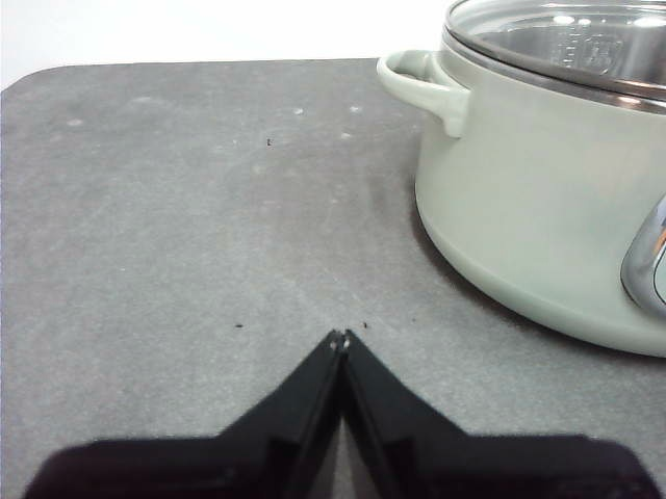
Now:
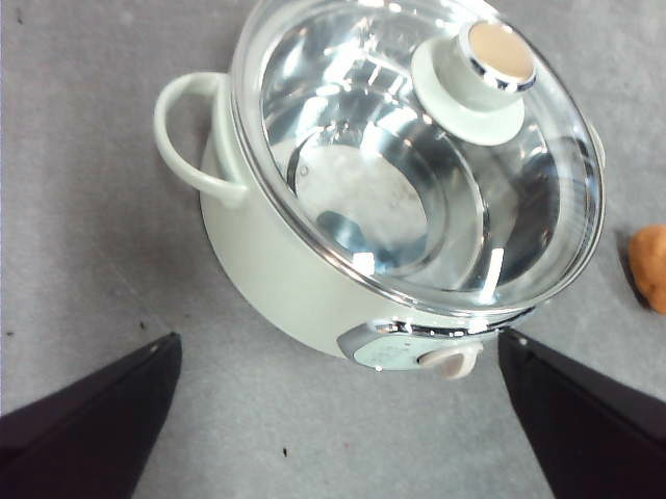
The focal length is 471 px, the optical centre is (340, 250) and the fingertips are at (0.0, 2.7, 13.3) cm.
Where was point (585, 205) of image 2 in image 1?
out of view
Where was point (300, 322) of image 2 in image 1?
[552, 269]
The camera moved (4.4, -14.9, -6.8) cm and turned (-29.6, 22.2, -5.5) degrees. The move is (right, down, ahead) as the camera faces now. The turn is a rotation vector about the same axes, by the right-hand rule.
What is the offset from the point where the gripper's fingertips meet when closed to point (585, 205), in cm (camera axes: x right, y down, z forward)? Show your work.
Same point in image 1: out of view, so can't triangulate
Depth ≈ 29.9 cm
Right of the camera ≈ 15.4 cm
Down from the camera ≈ -2.8 cm
From the fingertips = (right, down, depth) − fingertips = (15.4, -2.8, 29.9) − (0.0, 2.7, 13.3) = (15.4, -5.5, 16.6) cm
If I closed now, would that point be between the fingertips? no
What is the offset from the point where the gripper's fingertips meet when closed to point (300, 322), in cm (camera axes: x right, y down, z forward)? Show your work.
Same point in image 1: (552, 269)
Lens distortion: small
Corrected for the turn = (552, 269) rotated by (29.6, -22.2, 5.5) degrees = (374, 28)
Parallax in y = 28 − 322 = -294 px
Pixels from centre = 28 − 250 = -222 px
Depth = (focal length × move down − pixels from centre × move ahead) / parallax = (471 × (-14.9) − (-222) × (-6.8)) / (-294) = (-7017.9 − 1509.6) / (-294) = -8527.5 / (-294) = 29.0 cm
Right of the camera = (x − centre x) × depth / focal length = (300 − 340) × 29.0 / 471 = -2.5 cm
Down from the camera = (y − centre y) × depth / focal length = (322 − 250) × 29.0 / 471 = 4.4 cm
From the fingertips = (right, down, depth) − fingertips = (-2.5, 4.4, 29.0) − (0.0, 2.7, 13.3) = (-2.5, 1.7, 15.7) cm
If I closed now, would that point be between the fingertips? no
